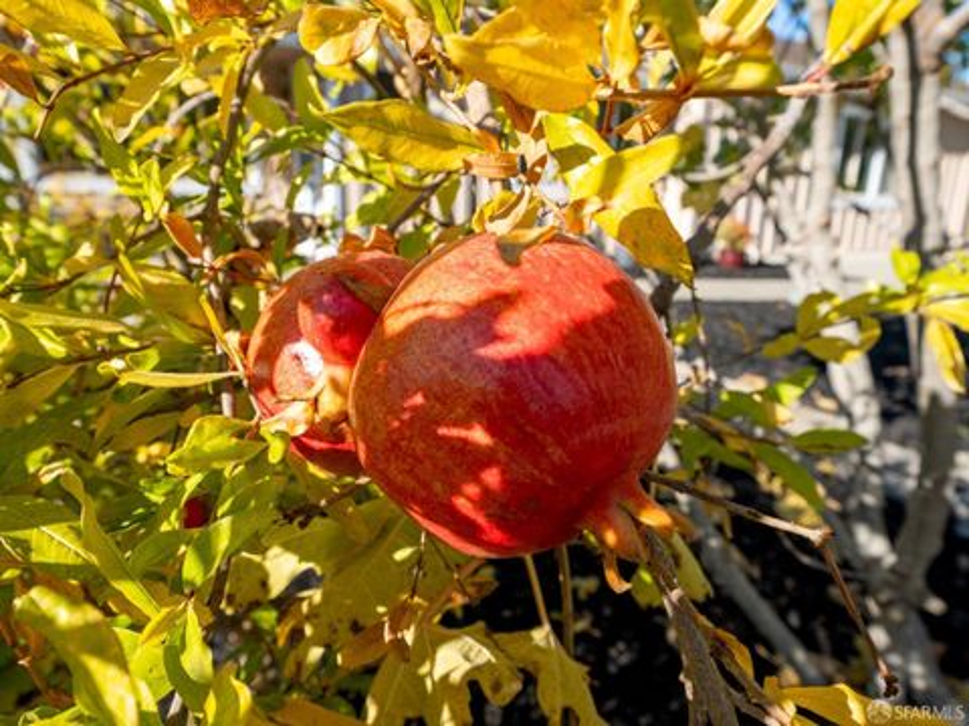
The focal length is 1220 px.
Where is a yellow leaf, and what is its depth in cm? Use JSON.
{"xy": [404, 134], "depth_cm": 39.2}
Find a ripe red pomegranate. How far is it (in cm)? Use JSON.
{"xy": [515, 400], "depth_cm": 37.1}
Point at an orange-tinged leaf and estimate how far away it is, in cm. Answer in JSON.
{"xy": [525, 63], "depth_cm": 34.5}
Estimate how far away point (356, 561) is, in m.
0.571
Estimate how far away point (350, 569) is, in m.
0.571
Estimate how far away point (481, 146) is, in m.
0.403
